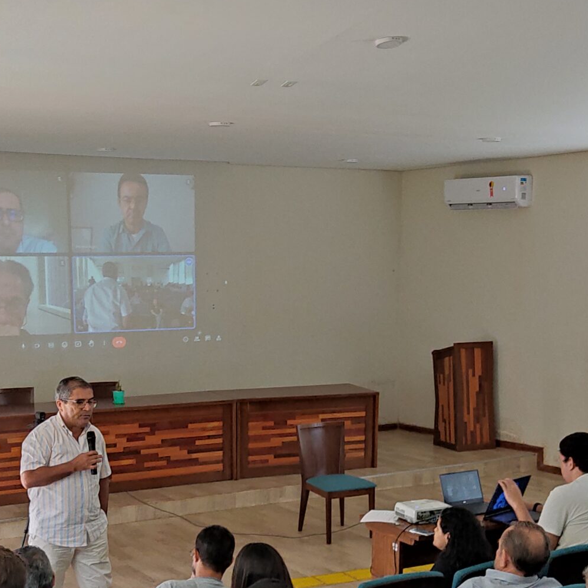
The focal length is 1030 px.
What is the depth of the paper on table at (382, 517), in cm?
616.4
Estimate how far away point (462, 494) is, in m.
6.113
